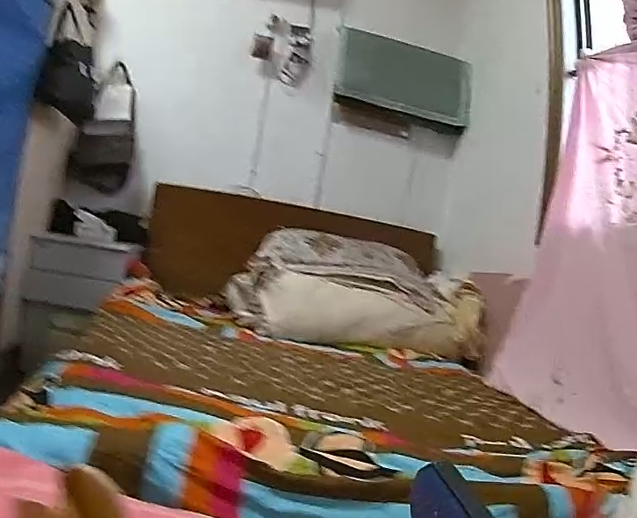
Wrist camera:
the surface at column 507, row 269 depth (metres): 2.16
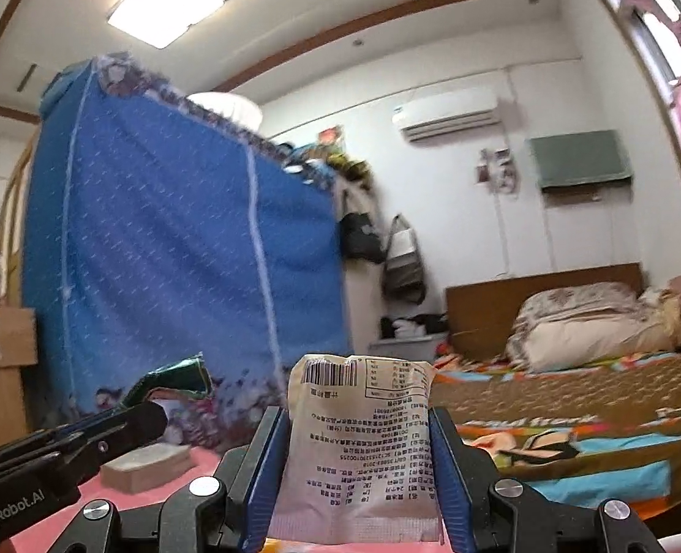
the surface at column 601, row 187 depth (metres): 2.14
